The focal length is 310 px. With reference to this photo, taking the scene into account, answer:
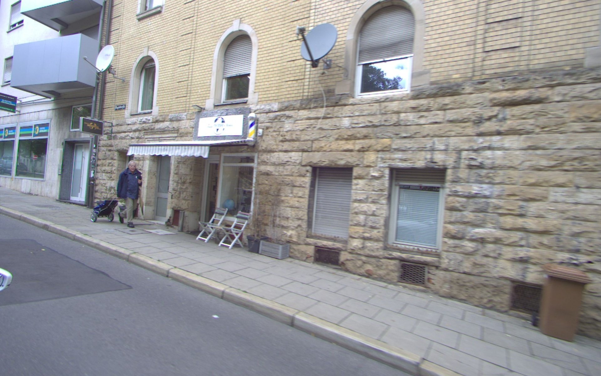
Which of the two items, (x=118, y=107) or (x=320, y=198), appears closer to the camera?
(x=320, y=198)

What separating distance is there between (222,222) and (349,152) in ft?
12.4

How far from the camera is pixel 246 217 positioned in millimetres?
7562

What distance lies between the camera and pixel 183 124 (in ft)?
29.6

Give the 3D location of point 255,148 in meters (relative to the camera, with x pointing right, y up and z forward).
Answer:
(-1.14, 1.14, 7.56)

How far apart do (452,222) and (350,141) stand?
241 cm

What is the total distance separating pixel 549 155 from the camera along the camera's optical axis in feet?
15.4

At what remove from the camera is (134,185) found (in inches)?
337

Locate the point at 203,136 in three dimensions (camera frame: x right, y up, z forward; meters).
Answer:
(-2.68, 1.58, 8.46)

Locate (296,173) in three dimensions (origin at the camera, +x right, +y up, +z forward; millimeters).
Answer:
(-122, 503, 6970)

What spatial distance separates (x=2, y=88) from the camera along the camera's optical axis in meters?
16.5

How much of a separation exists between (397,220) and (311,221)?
1.87 m

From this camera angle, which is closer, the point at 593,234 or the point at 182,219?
the point at 593,234

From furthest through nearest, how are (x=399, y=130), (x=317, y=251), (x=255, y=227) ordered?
1. (x=255, y=227)
2. (x=317, y=251)
3. (x=399, y=130)

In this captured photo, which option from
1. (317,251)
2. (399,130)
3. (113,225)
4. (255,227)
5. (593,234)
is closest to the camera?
(593,234)

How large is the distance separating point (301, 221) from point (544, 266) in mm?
4274

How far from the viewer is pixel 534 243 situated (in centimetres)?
472

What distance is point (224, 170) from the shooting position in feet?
27.6

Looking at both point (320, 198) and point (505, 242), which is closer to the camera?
point (505, 242)

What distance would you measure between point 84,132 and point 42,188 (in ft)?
18.8

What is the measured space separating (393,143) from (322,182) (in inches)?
73.0

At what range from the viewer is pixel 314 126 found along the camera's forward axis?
22.2ft

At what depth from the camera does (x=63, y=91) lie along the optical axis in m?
12.7
